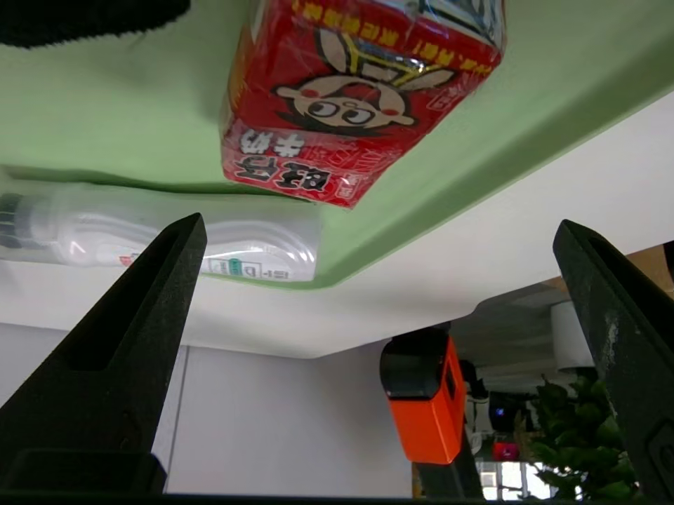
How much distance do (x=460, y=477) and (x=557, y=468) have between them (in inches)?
109.68

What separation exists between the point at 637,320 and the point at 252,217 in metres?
0.154

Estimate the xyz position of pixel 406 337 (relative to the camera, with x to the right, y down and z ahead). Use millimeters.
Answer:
(88, 107, 575)

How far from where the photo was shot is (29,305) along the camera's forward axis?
0.513m

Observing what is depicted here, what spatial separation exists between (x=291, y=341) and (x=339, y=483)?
0.941ft

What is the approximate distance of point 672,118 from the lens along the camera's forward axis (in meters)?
0.153

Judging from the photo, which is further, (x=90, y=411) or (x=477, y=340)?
(x=477, y=340)

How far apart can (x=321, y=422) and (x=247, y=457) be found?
13.3 cm

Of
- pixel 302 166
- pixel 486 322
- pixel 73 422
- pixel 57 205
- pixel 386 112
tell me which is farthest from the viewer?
pixel 486 322

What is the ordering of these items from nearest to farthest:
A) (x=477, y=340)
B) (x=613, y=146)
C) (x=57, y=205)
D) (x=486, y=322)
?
(x=613, y=146)
(x=57, y=205)
(x=486, y=322)
(x=477, y=340)

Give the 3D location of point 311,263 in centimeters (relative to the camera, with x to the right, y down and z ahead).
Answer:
(-1.2, 0.5, 21.1)

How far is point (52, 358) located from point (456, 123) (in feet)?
0.464

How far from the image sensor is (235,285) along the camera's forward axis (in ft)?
1.258

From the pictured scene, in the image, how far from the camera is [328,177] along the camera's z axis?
149 mm

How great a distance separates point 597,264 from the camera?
0.098m

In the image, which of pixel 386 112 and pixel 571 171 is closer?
pixel 386 112

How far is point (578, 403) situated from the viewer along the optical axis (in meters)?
3.021

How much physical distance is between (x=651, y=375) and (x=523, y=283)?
0.266m

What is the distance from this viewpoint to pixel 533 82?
142mm

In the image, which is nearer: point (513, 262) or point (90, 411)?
point (90, 411)

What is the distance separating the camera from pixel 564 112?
0.500 feet

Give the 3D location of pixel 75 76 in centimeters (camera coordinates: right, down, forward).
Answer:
(-8.9, -6.0, 15.5)

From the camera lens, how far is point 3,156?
0.208 meters
